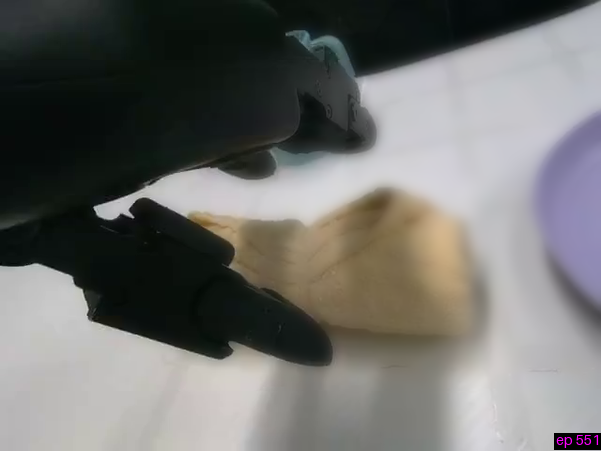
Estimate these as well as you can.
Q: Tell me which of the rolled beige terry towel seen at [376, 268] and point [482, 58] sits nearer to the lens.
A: the rolled beige terry towel seen at [376, 268]
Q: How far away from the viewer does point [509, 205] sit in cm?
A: about 22 cm
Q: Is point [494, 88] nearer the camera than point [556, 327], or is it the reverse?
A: point [556, 327]
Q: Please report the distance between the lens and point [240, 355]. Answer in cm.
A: about 22 cm
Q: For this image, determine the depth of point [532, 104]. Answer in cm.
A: about 28 cm
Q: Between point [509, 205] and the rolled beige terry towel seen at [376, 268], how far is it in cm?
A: about 11 cm
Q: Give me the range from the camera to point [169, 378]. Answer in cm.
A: about 23 cm
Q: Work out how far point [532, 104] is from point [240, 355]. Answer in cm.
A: about 28 cm
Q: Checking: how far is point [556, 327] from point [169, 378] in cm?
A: about 21 cm
